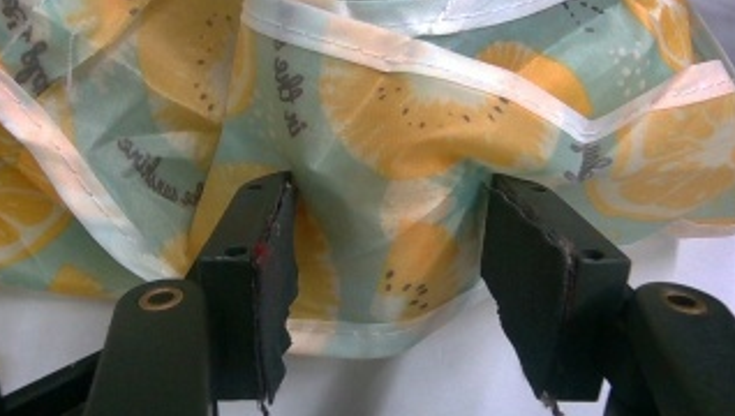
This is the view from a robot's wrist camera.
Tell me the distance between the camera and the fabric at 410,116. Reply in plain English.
Roughly 8.6 centimetres.

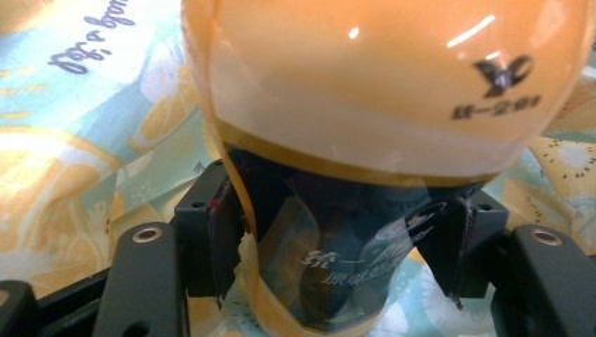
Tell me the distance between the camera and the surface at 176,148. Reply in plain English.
Roughly 14.7 centimetres.

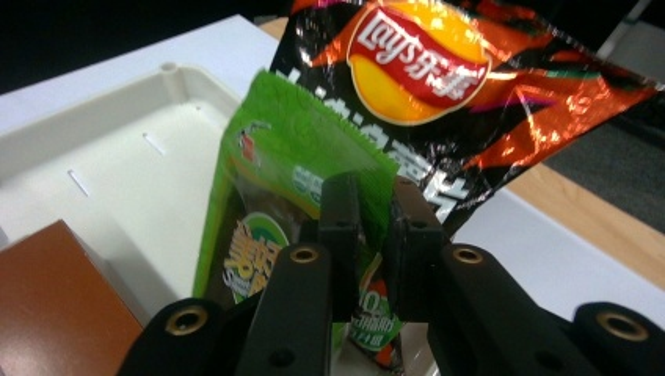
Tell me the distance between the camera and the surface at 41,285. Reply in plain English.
Roughly 16.5 centimetres.

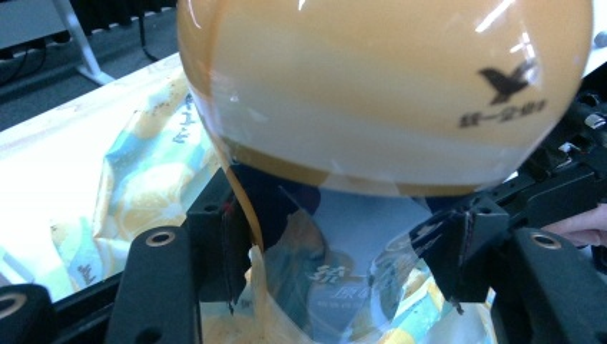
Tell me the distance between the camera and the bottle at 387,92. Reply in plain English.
Roughly 4.8 centimetres.

